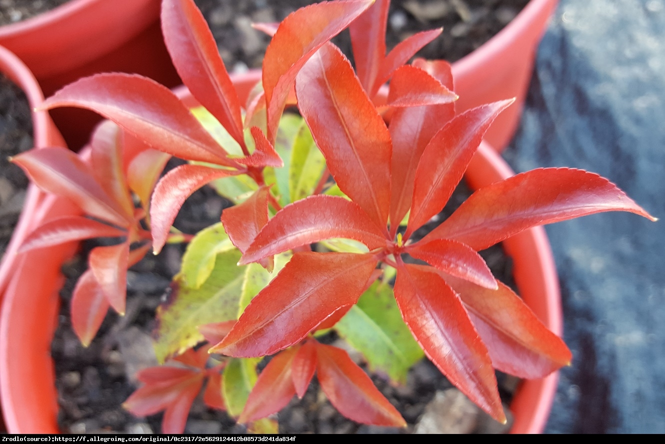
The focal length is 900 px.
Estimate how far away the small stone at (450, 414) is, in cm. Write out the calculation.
Edge pixels: (419, 418), (478, 418)
Actual size ≈ 2.2 cm
Size in pixels = 478 − 419 = 59 px
Depth = focal length × actual size ÷ size in pixels = 900 × 2.2 ÷ 59 = 33.6 cm
